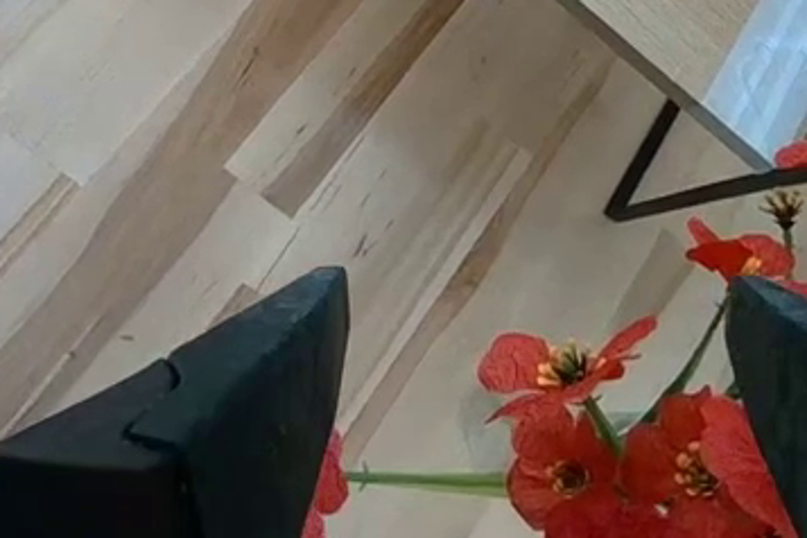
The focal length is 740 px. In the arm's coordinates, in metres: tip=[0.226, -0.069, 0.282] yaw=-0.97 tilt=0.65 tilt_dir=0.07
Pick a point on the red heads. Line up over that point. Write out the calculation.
Red heads: at (658, 466)
Where the gripper would land: (299, 327)
Gap right in the image ~ 0.046 m
Gap up in the image ~ -0.032 m
Image right, in the arm's axes = (cos(yaw), sin(yaw)) = (cos(-0.97), sin(-0.97)) = (0.565, -0.825)
Image up, in the arm's axes = (-sin(yaw), cos(yaw)) = (0.825, 0.565)
Move = gap right * image right + gap up * image up = 0.046 * (0.565, -0.825) + (-0.032) * (0.825, 0.565) = (0.000, -0.056) m
New position = tip + move = (0.226, -0.069) + (0.000, -0.056) = (0.226, -0.125) m
Length of the move = sqrt(0.000**2 + (-0.056)**2) = 0.056 m
Already lined up (within 0.02 m)? 0.056 >= 0.02, so no
